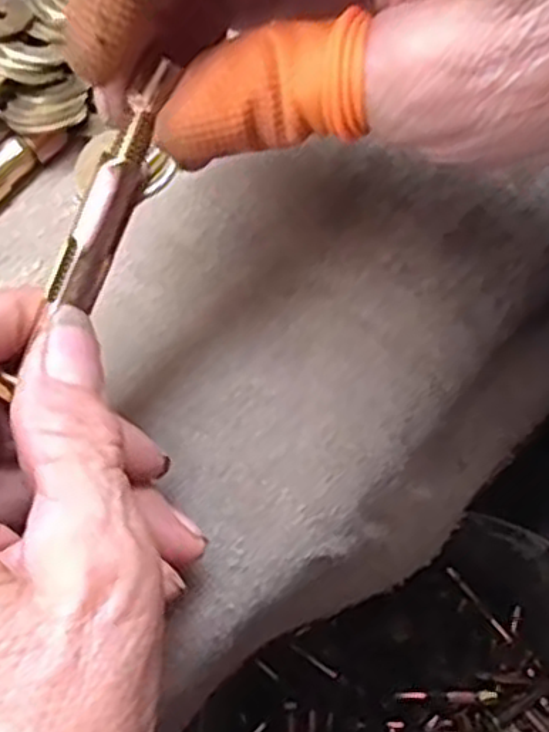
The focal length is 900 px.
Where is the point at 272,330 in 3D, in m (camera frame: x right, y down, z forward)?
(-0.001, -0.009, 0.230)

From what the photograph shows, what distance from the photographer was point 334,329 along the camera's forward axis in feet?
0.759

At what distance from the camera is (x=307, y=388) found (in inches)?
8.88

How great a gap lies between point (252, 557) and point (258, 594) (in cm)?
1.1

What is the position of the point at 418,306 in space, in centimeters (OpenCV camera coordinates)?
(3.7, -1.5, 23.5)

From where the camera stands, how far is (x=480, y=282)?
242 mm

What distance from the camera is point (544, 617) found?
565mm

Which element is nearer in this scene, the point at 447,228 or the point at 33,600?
the point at 33,600

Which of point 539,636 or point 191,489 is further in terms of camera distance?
point 539,636

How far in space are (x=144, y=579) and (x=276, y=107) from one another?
9.2 centimetres

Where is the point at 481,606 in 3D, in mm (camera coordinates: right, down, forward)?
(132, 154, 568)

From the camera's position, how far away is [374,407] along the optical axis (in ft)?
0.755

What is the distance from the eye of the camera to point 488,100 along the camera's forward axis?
0.550 feet

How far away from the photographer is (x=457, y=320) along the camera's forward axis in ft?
0.786

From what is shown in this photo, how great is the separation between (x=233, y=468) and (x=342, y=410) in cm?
3.2

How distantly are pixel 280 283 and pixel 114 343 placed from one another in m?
0.045

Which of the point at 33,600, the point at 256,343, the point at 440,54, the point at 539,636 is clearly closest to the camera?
the point at 33,600

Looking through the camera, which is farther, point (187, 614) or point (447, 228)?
point (447, 228)

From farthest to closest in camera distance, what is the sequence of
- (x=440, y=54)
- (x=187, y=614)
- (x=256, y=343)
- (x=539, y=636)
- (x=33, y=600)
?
(x=539, y=636) → (x=256, y=343) → (x=187, y=614) → (x=440, y=54) → (x=33, y=600)

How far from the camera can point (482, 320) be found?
24.4 cm

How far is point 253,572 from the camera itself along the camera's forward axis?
21.6cm

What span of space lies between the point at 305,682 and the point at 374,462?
0.361 metres

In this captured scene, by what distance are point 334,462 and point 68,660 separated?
0.328 feet
